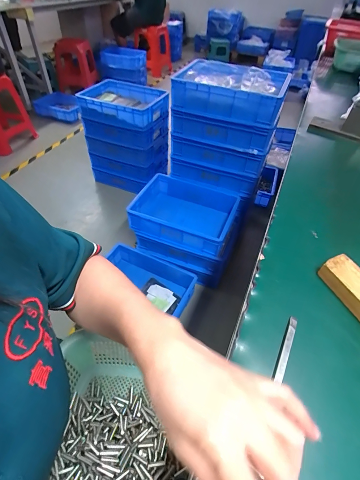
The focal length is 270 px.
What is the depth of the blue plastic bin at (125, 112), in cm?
143.1
